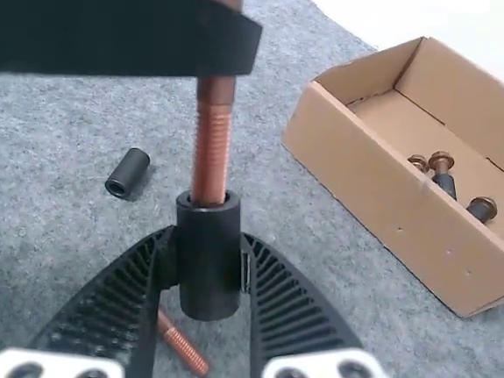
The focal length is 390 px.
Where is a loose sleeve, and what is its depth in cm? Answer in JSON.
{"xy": [128, 174], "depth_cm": 26.7}
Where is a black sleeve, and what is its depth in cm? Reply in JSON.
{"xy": [207, 286], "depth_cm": 12.2}
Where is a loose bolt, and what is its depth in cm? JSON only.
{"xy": [181, 341], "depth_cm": 21.6}
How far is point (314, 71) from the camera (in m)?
0.42
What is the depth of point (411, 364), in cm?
24.6
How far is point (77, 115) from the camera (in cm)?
31.1
